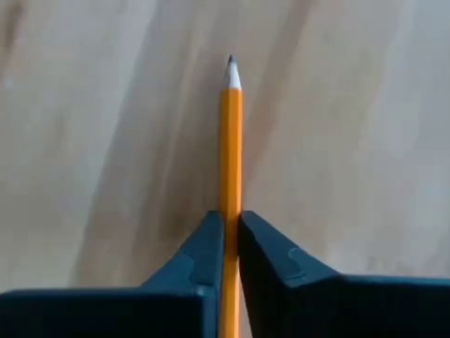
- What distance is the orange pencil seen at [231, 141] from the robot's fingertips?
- Roughly 0.031m
